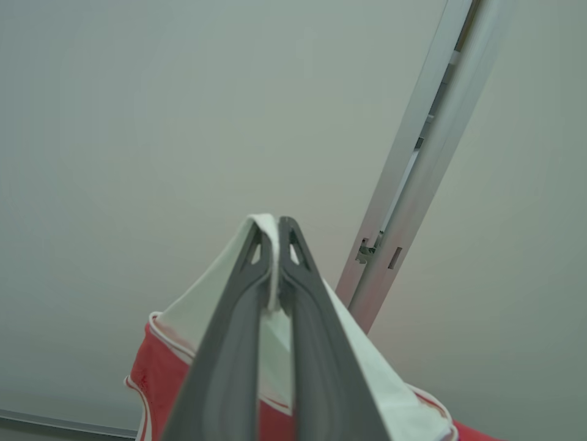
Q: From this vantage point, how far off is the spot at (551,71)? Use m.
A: 0.362 metres
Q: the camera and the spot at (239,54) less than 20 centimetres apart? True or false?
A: False
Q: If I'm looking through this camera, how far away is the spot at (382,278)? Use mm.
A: 432 millimetres
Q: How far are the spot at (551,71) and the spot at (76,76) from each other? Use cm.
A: 54.1 centimetres
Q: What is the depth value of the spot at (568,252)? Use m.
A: 0.459 metres
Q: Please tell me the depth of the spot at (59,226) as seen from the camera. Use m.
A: 0.337 metres
